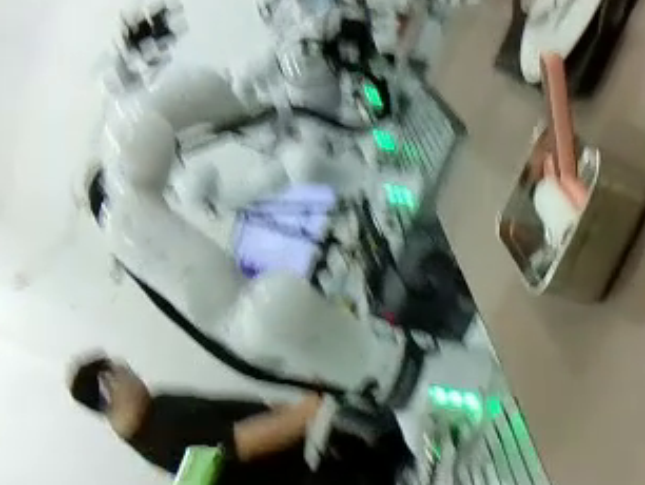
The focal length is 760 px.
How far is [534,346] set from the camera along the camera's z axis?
679mm

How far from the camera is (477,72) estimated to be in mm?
2129

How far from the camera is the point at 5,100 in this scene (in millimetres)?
5077

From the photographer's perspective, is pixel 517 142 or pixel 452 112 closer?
pixel 517 142

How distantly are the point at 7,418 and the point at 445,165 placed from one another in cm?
256.7

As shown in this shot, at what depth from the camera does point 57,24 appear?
16.360 feet

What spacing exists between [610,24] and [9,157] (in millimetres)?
5184

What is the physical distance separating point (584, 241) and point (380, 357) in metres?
0.581

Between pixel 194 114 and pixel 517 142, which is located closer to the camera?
pixel 517 142

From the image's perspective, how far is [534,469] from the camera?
893mm

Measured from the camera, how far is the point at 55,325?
4.361 m

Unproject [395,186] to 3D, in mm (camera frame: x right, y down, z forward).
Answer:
(207, -161, 2189)

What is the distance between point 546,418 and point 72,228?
5.269 meters

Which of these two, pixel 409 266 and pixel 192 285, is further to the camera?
pixel 409 266

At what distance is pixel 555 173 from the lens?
62.5 centimetres

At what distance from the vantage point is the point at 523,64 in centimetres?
94.4

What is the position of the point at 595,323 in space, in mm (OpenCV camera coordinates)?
(217, 65, 579)
